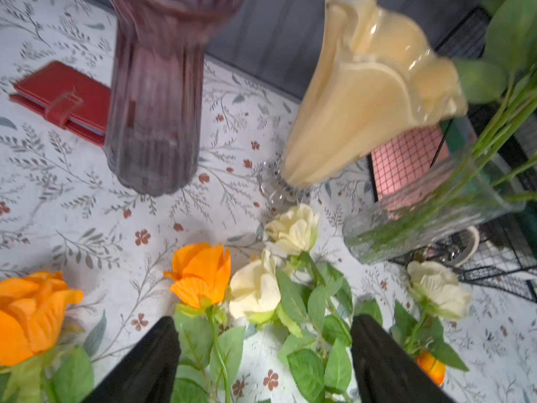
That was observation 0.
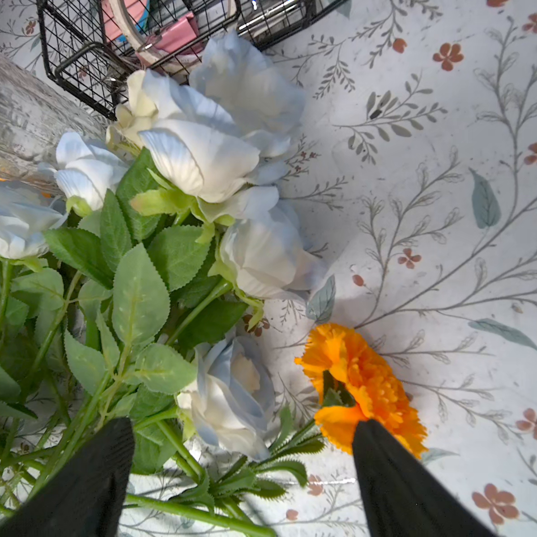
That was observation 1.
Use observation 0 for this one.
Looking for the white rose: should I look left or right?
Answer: Right
